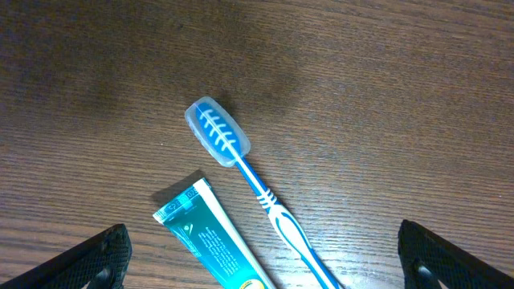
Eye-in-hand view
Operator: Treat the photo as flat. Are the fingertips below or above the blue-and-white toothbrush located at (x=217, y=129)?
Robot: below
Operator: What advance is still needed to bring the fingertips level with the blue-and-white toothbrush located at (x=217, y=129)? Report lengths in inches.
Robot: approx. 1.9 in
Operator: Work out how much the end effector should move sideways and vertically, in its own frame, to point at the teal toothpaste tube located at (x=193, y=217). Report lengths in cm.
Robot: 3.4 cm left, 2.7 cm down
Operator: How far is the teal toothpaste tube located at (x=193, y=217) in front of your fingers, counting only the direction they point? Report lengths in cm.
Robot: approx. 4.3 cm
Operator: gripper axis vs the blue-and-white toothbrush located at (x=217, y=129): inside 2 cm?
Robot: no
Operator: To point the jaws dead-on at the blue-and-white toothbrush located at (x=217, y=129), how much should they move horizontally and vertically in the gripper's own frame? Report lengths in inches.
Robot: 0.7 in left, 0.9 in up
